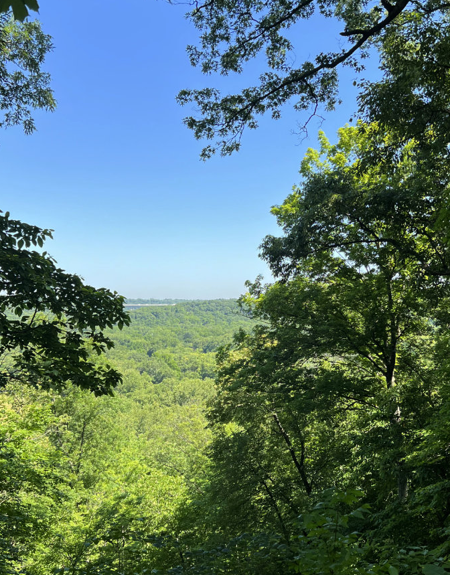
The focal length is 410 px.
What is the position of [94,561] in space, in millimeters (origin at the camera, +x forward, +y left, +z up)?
(4907, 1527, -3205)

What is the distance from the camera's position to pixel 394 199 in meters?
8.81

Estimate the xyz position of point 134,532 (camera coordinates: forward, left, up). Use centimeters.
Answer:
(484, 104, -282)

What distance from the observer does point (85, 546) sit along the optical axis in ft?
14.3

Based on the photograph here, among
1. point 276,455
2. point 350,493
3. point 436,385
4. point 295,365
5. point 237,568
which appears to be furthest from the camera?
point 276,455

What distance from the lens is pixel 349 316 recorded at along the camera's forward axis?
1166 centimetres

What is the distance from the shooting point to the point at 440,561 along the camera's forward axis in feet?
9.92

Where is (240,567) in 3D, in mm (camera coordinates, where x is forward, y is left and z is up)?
(5301, -196, -3513)

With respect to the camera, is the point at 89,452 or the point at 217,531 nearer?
the point at 217,531

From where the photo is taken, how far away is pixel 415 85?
6066 millimetres

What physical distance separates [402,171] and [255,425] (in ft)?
28.2

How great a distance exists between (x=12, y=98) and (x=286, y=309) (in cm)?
838

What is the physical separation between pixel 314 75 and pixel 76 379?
570cm

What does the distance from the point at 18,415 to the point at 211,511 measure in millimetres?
7567

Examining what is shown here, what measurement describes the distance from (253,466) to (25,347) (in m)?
9.86

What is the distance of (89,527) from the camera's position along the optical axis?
16.3 metres

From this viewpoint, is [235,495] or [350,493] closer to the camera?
[350,493]

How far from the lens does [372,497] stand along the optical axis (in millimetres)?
11967

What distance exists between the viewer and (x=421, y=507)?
6719 millimetres

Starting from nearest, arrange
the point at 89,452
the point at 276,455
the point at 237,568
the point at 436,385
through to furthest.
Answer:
the point at 237,568 < the point at 436,385 < the point at 276,455 < the point at 89,452

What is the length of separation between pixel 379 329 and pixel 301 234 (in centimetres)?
344

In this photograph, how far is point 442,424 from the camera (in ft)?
17.3

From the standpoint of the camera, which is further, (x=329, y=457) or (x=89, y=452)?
(x=89, y=452)
